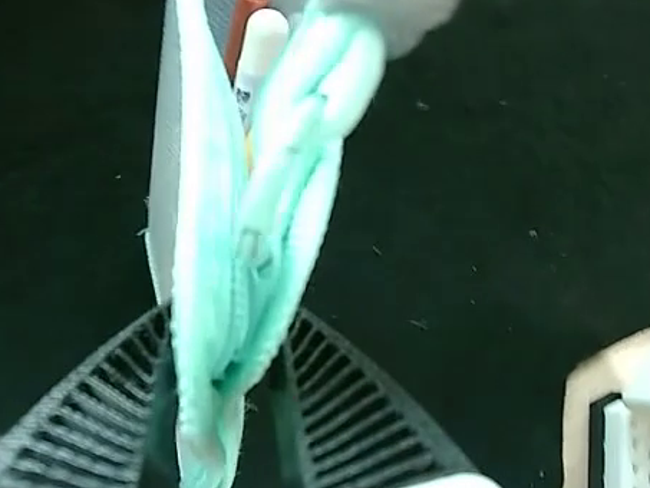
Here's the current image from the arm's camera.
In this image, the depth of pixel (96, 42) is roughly 318 millimetres.
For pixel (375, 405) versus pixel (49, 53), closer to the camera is pixel (375, 405).
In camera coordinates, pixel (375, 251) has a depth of 318 millimetres.
